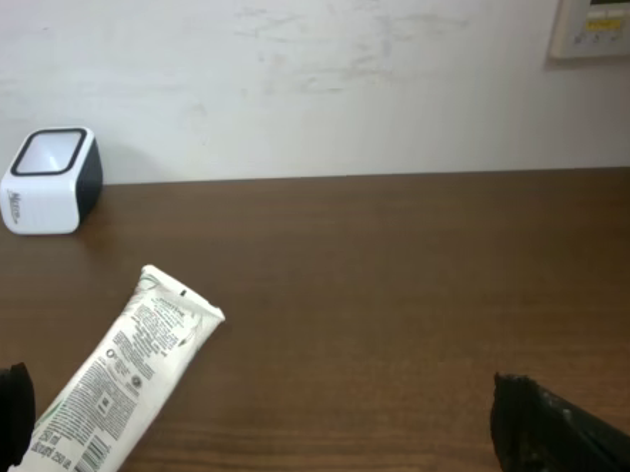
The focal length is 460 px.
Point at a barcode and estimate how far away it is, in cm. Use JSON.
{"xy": [94, 454], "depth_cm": 24.3}
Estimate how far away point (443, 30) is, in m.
0.54
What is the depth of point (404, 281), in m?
0.41
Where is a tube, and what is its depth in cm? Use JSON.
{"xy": [94, 421], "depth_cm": 25.2}
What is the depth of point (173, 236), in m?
0.51
